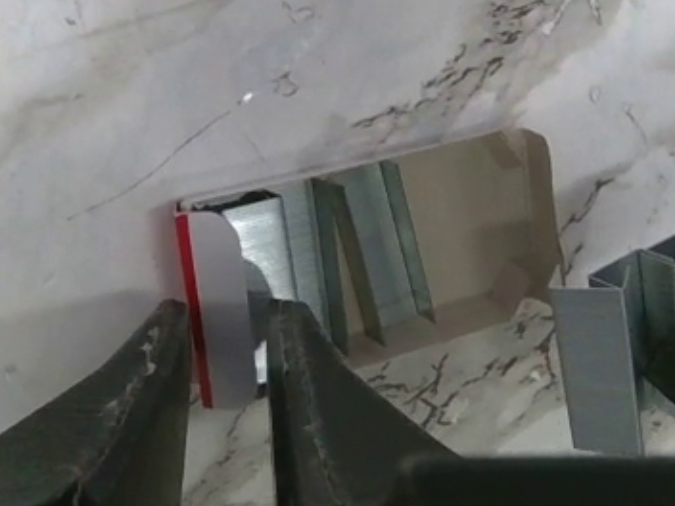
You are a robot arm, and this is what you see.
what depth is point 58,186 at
143 mm
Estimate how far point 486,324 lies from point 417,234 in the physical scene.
29 mm
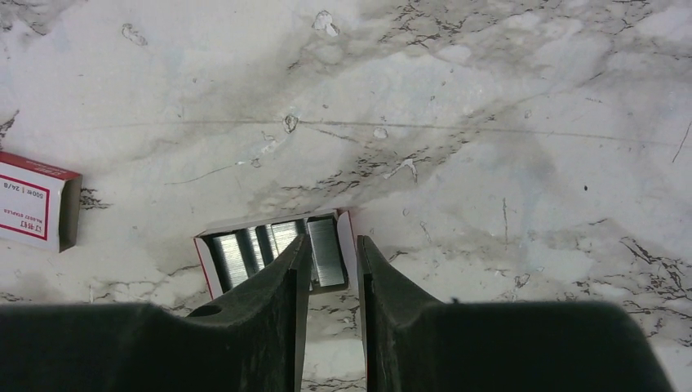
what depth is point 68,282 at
188 mm
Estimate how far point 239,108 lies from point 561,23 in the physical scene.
144 mm
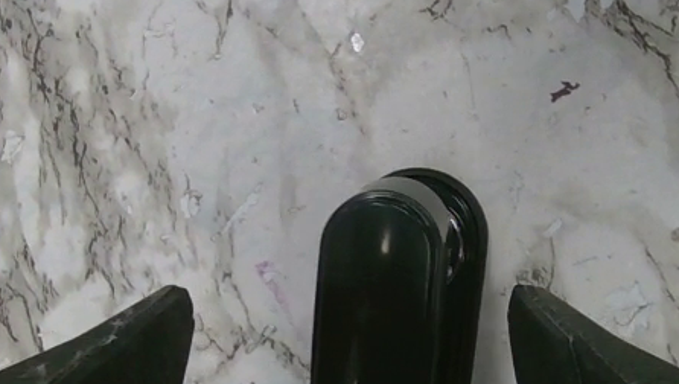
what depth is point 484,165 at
197 mm
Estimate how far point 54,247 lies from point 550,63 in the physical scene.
171 mm
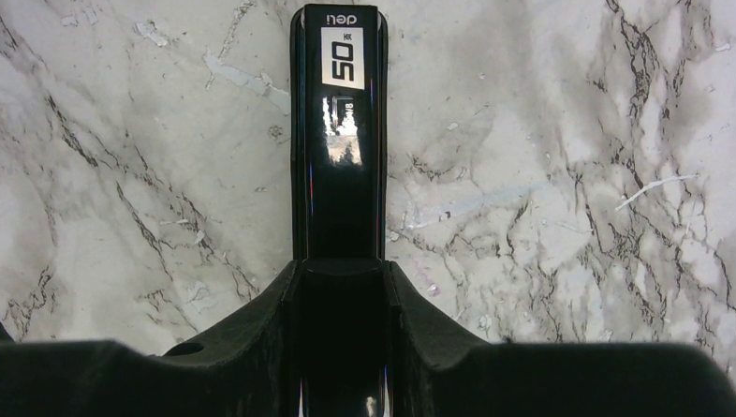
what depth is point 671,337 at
219 mm
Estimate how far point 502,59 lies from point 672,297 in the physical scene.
156 mm
